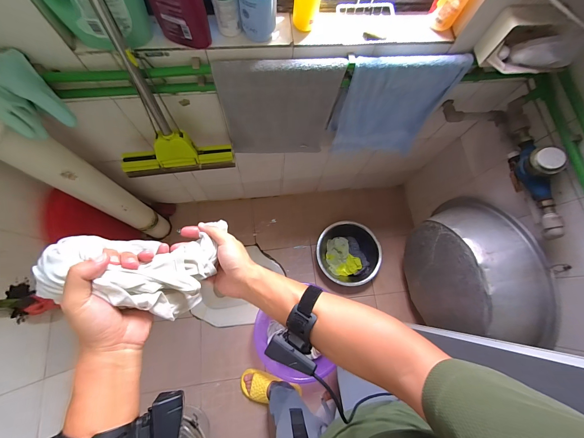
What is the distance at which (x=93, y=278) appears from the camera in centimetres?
27.5

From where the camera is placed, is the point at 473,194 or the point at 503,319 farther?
the point at 473,194

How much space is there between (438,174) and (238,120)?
37.97 inches

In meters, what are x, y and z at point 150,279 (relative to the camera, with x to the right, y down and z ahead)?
(-0.167, 0.071, 0.308)

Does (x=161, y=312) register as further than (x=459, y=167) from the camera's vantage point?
No

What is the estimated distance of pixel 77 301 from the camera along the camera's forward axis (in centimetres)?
26.5

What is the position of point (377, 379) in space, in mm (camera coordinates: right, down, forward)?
(102, 192, 312)

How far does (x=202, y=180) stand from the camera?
121.8 cm

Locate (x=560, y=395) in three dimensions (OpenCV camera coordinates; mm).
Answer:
(519, 340, 504)

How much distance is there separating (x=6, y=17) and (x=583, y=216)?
1.354 metres

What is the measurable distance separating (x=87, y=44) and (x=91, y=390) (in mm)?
651

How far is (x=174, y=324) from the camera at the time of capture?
1.265 metres

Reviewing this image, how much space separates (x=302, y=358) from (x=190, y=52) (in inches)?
25.70

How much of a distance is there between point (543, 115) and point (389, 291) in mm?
959

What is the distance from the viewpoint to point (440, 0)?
56.9 cm

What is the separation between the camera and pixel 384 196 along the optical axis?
152.2 centimetres

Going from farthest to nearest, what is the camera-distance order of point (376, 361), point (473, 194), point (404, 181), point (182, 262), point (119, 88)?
point (404, 181)
point (473, 194)
point (119, 88)
point (182, 262)
point (376, 361)

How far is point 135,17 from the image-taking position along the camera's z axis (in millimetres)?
508

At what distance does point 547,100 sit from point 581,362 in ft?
2.175

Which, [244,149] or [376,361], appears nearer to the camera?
[376,361]

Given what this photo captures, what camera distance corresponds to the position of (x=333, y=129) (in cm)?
90.5

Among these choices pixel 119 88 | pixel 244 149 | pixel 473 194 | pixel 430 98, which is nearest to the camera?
pixel 119 88

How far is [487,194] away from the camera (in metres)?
0.983
